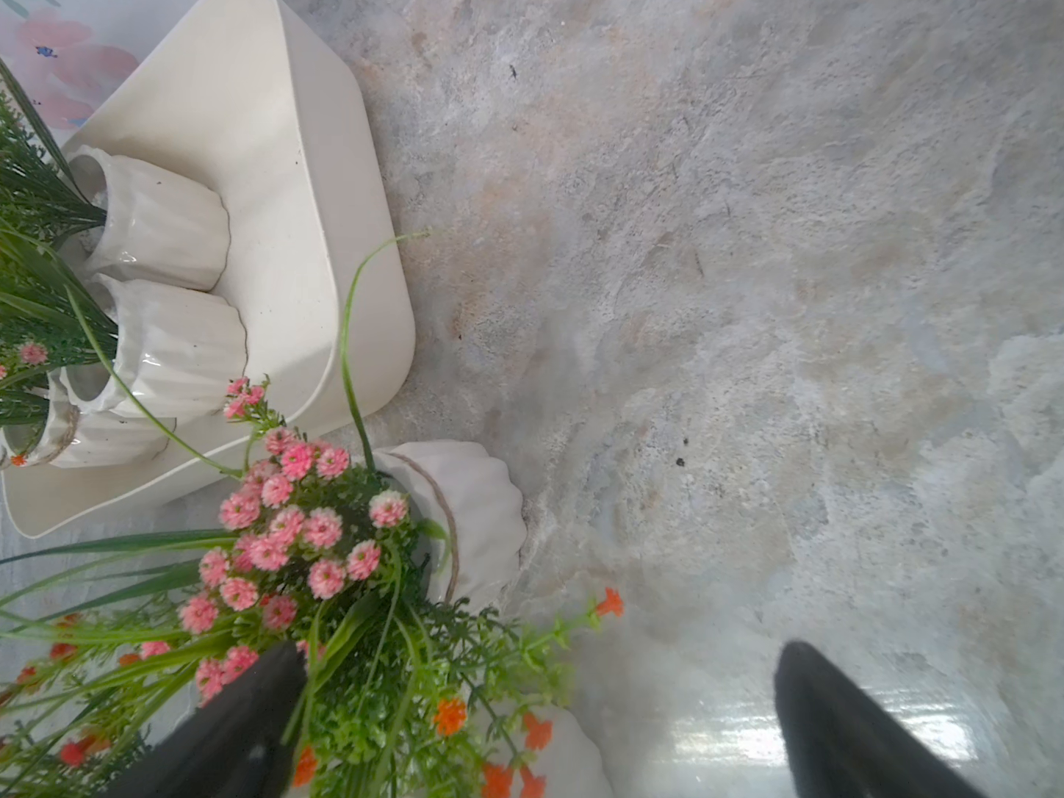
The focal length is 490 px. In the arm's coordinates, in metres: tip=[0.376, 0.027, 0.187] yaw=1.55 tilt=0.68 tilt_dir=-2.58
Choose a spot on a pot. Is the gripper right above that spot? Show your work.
Pot: pixel (164, 238)
Where the gripper would land: (690, 523)
Gap right in the picture ~ -0.356 m
Gap up in the picture ~ 0.172 m
Picture right, in the arm's axes = (cos(yaw), sin(yaw)) = (cos(1.55), sin(1.55)) = (0.021, 1.000)
Picture up, in the arm's axes = (-sin(yaw), cos(yaw)) = (-1.000, 0.021)
Move = gap right * picture right + gap up * picture up = -0.356 * (0.021, 1.000) + 0.172 * (-1.000, 0.021) = (-0.179, -0.352) m
New position = tip + move = (0.376, 0.027) + (-0.179, -0.352) = (0.197, -0.325) m
Length of the move = sqrt((-0.179)**2 + (-0.352)**2) = 0.395 m
Lined up (within 0.02 m)? 0.395 >= 0.02, so no
